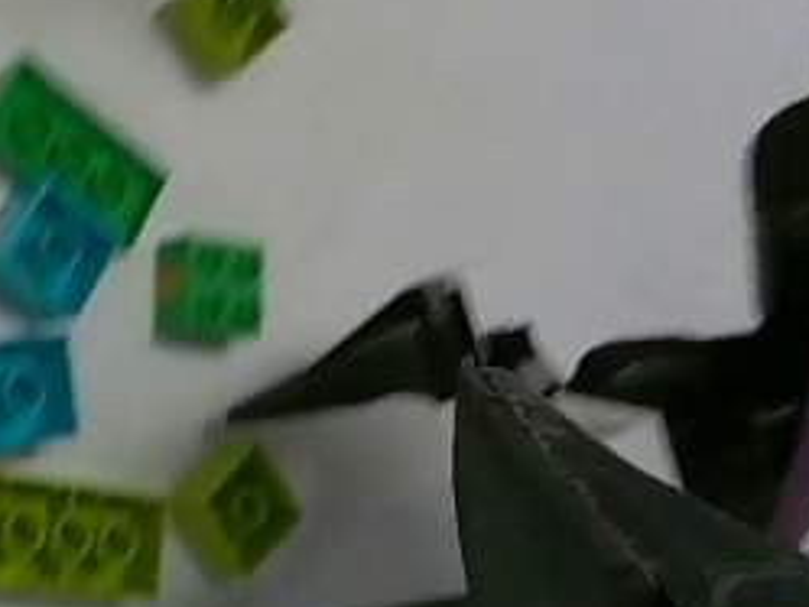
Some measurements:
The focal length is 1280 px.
(1) How wide is the yellow-green brick @ (235, 511), for grasping purposes in centimetres? Round it. Format: JSON
Solution: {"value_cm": 4}
(2) The yellow-green brick @ (235, 511) — depth in centimetres? Round it. Format: JSON
Solution: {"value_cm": 41}
(3) What's the depth of the green brick @ (34, 124) in this frame in centimetres? Round it. Format: JSON
Solution: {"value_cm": 40}
